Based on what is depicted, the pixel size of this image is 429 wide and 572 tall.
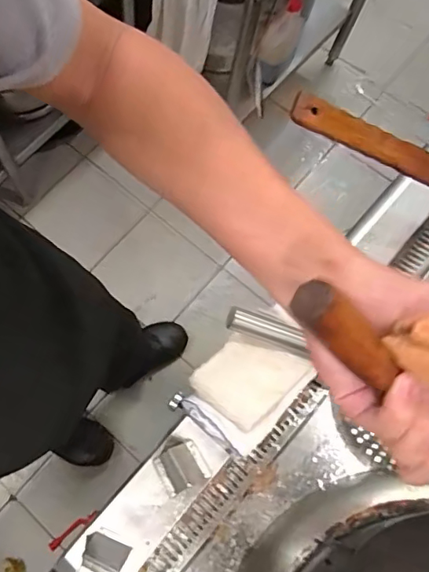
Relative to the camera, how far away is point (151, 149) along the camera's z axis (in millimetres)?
371

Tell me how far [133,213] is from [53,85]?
52.22 inches

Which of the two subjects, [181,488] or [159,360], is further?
[159,360]

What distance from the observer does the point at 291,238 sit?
342 mm

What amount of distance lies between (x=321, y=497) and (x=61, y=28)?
2.200 feet

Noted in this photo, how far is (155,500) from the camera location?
66.4 cm

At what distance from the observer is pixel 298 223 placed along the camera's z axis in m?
0.344

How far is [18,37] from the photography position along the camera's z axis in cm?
27.3

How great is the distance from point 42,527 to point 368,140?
49.88 inches

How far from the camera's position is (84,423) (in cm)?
140.4

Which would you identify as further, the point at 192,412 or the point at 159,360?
the point at 159,360

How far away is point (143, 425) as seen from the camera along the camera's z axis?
1421mm

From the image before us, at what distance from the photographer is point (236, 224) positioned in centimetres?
34.8

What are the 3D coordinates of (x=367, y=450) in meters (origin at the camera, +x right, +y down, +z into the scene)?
(0.206, 0.234, 0.761)

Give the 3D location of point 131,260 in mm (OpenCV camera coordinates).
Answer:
(-289, -83, 1649)

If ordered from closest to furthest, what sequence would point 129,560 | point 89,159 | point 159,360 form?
point 129,560 → point 159,360 → point 89,159

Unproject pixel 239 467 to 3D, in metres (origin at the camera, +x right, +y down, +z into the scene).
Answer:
(0.027, 0.263, 0.746)

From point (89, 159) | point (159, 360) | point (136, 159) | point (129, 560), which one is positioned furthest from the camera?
point (89, 159)

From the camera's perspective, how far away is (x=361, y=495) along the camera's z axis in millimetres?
710

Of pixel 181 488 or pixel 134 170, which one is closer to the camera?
pixel 134 170

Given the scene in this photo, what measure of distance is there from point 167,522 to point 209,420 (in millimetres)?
140

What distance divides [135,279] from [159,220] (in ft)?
0.694

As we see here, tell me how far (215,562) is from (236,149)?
58.4 cm
